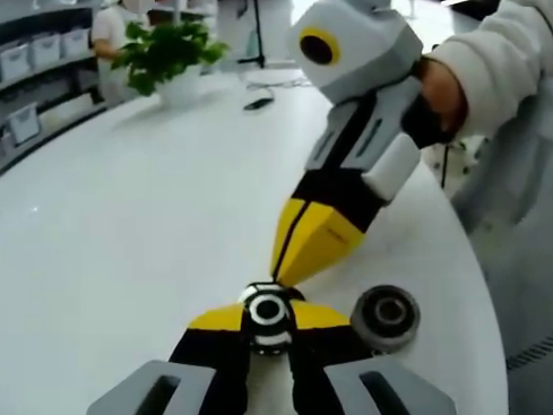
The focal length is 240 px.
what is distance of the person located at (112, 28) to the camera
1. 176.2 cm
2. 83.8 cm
2
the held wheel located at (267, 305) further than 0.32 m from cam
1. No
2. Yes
1
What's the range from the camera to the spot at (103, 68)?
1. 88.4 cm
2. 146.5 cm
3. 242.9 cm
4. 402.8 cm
2
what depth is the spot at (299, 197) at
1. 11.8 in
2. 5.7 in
2
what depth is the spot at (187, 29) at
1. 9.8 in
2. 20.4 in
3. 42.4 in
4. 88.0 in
2
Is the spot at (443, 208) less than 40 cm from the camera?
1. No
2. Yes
2
